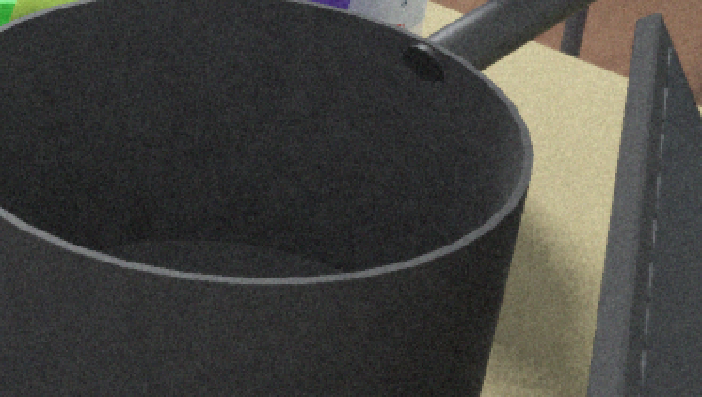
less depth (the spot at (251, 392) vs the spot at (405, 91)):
The spot at (251, 392).
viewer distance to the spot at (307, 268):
0.67 m.
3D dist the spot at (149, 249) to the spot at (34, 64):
0.10 m.
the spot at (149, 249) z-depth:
0.67 m.
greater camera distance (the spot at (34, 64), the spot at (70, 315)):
The spot at (34, 64).
